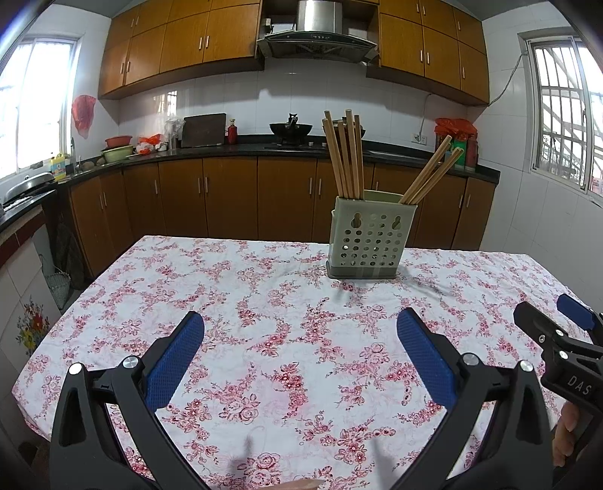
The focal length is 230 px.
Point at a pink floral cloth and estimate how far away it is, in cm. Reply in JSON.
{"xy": [302, 380], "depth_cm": 21.5}
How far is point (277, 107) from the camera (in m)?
1.701
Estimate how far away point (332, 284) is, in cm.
37.7
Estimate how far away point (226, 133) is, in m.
1.752
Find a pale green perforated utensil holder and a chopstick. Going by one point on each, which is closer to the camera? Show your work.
Pale green perforated utensil holder: at (369, 230), depth ≈ 35.2 cm
Chopstick: at (457, 152), depth ≈ 25.3 cm
Compare the depths: 25.3 < 35.2
Closer to the camera: chopstick
